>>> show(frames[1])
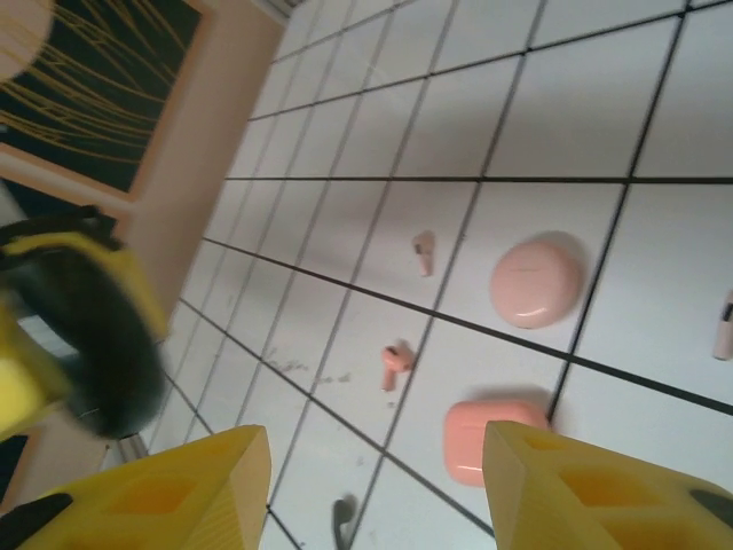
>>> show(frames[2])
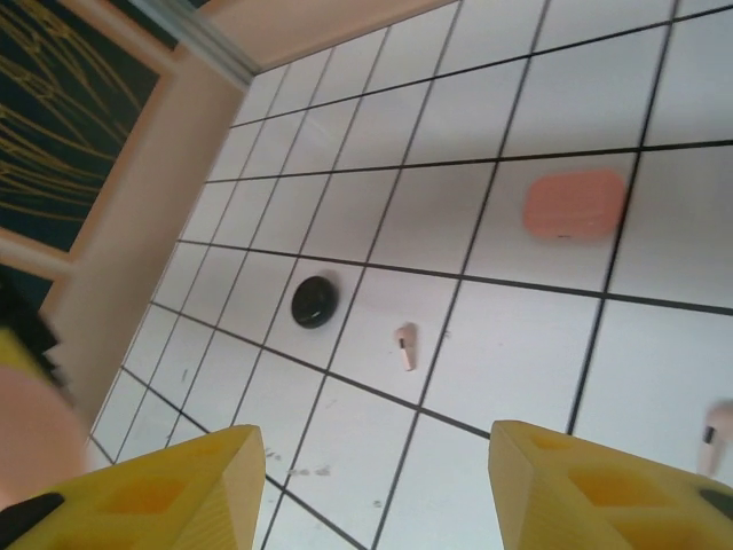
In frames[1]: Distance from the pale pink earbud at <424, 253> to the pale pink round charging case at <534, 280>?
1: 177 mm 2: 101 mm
2
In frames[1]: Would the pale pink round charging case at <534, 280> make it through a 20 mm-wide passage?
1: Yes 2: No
2
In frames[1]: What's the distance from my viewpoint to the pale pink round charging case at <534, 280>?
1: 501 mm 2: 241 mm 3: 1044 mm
2
